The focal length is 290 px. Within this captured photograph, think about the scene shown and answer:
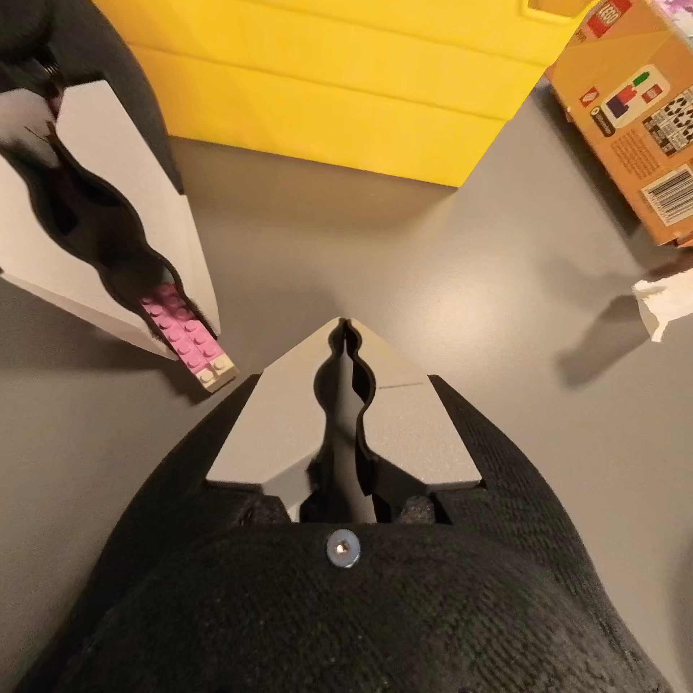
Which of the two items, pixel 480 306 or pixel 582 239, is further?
pixel 582 239

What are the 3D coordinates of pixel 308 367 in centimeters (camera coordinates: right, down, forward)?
(-1.3, 0.7, 10.0)

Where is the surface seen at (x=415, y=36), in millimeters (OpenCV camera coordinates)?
(31, -139, 131)

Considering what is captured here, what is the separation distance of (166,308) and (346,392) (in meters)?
0.097

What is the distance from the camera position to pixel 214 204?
0.598ft

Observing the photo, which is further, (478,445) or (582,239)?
(582,239)

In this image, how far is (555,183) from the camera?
225 mm

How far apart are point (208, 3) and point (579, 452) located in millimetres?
278

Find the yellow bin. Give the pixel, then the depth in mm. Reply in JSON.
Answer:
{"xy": [318, 94], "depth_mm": 159}

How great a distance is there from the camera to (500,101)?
152 mm

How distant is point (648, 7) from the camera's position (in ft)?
0.649

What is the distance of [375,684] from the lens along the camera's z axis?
0.037 meters

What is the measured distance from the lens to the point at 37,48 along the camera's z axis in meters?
0.097

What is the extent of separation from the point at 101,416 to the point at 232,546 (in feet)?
0.411

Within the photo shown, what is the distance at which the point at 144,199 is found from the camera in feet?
0.383

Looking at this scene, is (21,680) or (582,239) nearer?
(21,680)

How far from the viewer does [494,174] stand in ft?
0.722

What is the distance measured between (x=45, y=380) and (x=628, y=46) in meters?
0.418
